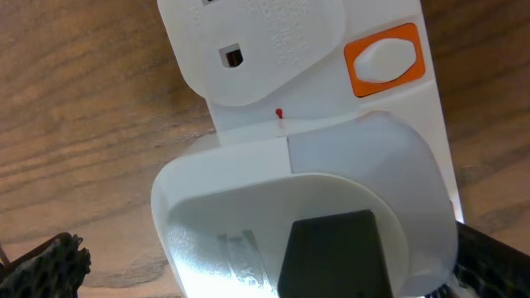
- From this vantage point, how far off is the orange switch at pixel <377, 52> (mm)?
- about 89 millimetres
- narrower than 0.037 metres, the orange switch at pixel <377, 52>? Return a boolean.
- true
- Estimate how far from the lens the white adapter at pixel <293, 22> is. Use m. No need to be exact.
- about 0.09 metres
